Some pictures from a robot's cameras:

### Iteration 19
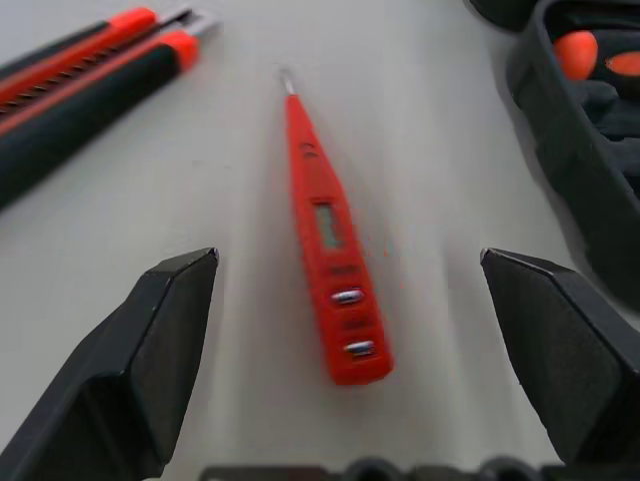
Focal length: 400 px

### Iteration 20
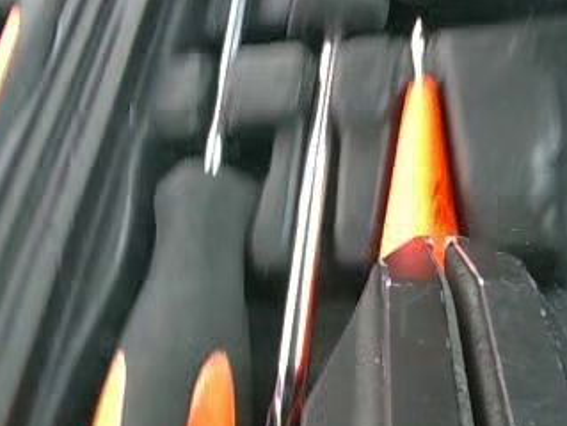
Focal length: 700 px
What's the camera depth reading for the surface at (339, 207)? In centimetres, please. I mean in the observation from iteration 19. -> approx. 12.4 cm

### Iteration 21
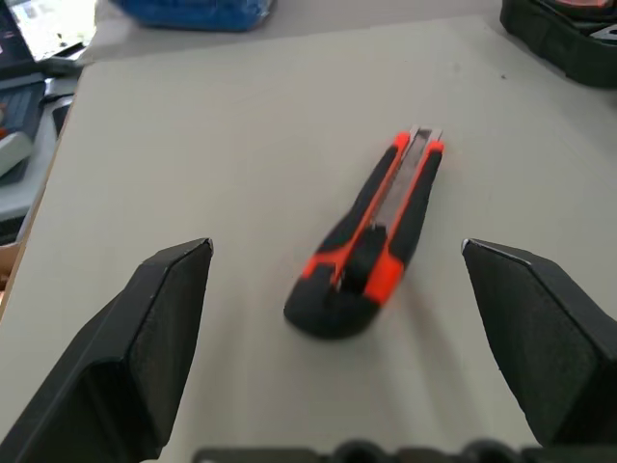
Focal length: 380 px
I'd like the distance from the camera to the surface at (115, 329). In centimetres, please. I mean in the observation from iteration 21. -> approx. 6.2 cm

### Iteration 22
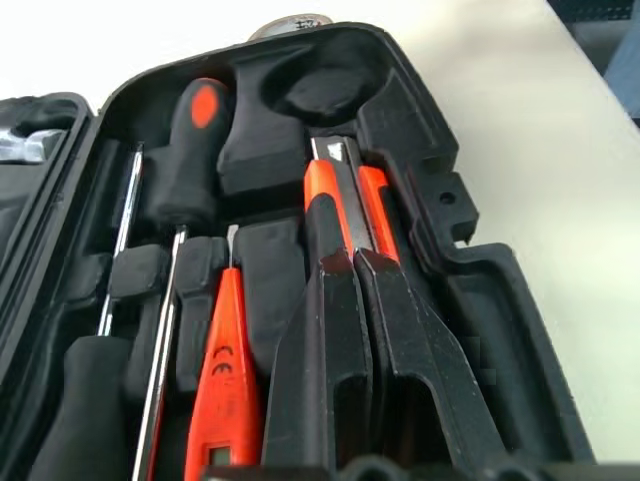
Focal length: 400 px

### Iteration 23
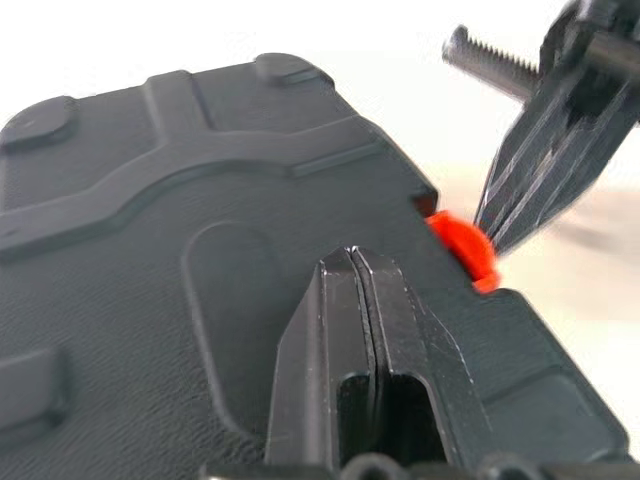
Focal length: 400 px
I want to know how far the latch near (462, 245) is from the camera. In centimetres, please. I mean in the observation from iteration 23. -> approx. 11.6 cm
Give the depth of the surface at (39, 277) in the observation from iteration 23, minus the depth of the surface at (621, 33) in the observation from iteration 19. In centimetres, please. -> -6.9 cm
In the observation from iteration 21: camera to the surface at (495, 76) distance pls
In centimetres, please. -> approx. 28.2 cm
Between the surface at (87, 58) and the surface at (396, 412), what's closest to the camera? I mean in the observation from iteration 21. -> the surface at (396, 412)
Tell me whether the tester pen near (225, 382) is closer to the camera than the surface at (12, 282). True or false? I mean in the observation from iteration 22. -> true
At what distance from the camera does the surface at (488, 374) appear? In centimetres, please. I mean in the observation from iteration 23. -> approx. 9.2 cm
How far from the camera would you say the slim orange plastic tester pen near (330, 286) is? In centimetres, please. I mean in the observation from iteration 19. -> approx. 11.1 cm
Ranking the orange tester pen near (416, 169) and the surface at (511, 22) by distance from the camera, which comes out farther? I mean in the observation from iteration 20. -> the surface at (511, 22)
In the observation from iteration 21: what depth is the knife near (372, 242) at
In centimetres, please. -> approx. 16.2 cm
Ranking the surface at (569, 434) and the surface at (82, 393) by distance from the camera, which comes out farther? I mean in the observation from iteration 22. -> the surface at (82, 393)
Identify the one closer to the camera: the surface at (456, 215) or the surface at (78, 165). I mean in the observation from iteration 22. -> the surface at (456, 215)
